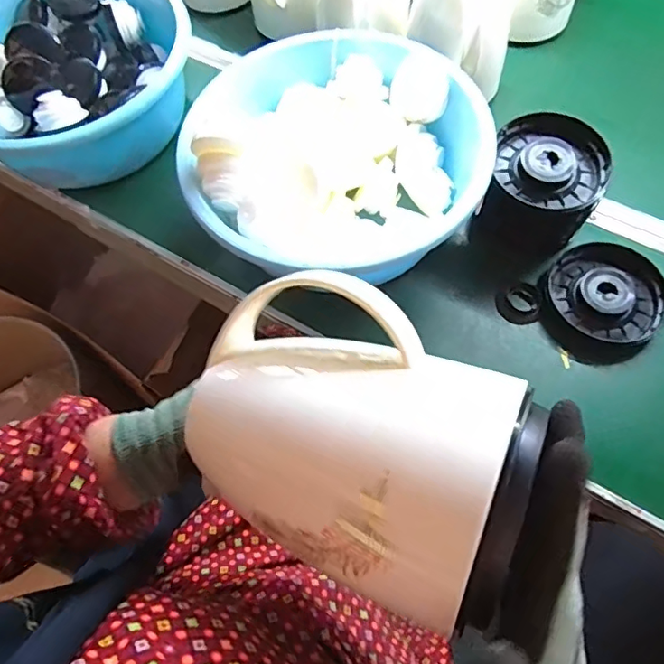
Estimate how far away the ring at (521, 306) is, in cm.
67.7
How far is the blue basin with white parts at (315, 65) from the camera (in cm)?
68.3
